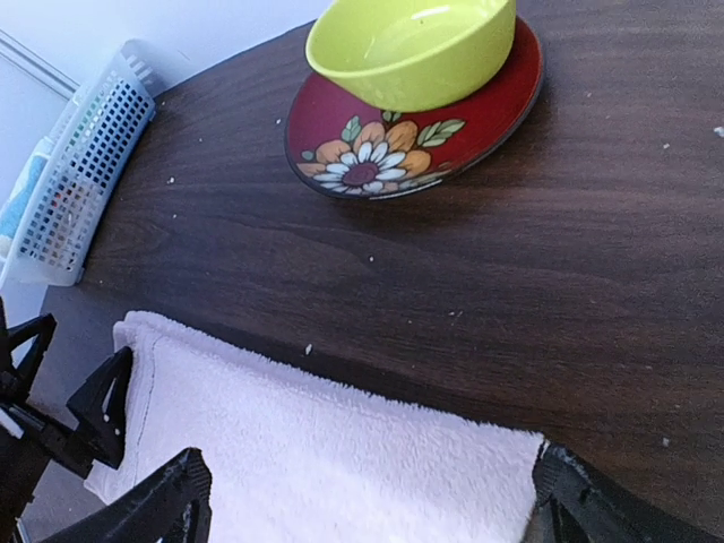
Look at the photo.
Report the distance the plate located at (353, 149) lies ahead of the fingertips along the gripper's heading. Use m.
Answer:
roughly 0.153 metres
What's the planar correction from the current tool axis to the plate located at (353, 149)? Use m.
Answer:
0.010 metres to the left, 0.065 metres up
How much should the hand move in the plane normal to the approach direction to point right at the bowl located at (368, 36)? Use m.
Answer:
0.002 metres to the left, 0.133 metres up
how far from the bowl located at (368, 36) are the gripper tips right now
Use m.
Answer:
roughly 0.220 metres
